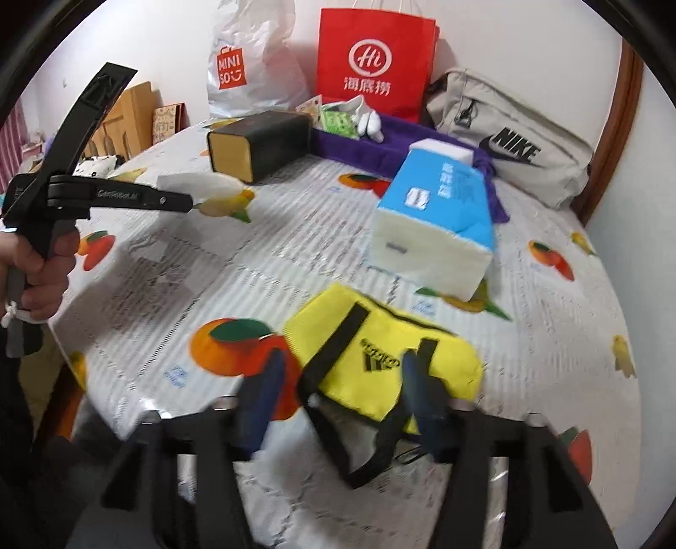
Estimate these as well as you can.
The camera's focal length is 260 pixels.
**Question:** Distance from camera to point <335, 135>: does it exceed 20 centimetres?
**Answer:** yes

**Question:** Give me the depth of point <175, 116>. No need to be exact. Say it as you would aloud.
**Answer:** sixty-two centimetres

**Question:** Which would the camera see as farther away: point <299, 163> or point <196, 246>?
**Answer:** point <299, 163>

